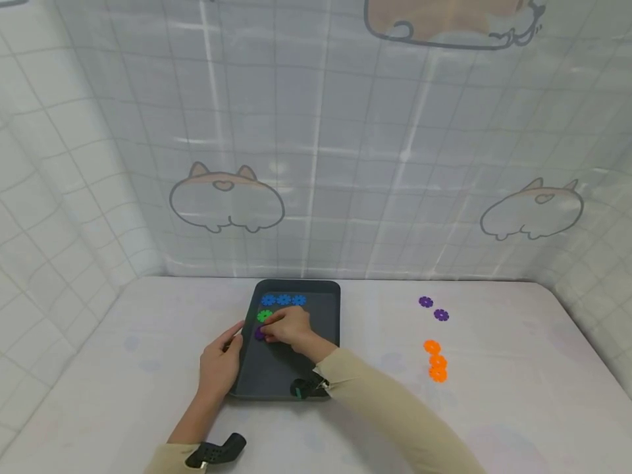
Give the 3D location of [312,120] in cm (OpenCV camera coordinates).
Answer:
(-0.5, -20.4, 48.5)

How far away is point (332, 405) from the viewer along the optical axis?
20.08 inches

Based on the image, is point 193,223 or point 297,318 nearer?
point 297,318

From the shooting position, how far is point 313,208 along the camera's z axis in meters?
0.605

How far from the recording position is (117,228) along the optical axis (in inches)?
25.60

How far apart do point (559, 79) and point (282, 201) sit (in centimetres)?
49.4

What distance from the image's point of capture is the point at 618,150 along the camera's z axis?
19.44 inches

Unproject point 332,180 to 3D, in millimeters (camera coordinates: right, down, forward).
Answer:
(30, -114, 557)

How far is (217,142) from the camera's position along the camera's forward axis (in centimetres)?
51.1

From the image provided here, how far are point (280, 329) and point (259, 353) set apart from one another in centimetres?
9.6

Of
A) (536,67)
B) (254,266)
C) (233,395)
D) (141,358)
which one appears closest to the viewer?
(536,67)

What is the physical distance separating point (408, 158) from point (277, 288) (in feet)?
1.346

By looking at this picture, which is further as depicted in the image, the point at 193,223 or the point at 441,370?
the point at 193,223

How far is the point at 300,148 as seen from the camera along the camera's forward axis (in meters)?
0.517

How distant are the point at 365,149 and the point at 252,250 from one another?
346 millimetres

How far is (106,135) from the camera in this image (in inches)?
20.79

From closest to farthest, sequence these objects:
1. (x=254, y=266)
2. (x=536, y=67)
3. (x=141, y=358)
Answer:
(x=536, y=67), (x=141, y=358), (x=254, y=266)

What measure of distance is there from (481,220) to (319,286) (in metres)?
0.385

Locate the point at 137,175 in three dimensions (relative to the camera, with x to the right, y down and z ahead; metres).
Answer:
(-0.321, -0.122, 0.584)

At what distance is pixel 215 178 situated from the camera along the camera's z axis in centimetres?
55.6

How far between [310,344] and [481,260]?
465 millimetres

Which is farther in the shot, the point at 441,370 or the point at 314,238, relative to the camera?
the point at 314,238

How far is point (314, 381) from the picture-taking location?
469 millimetres
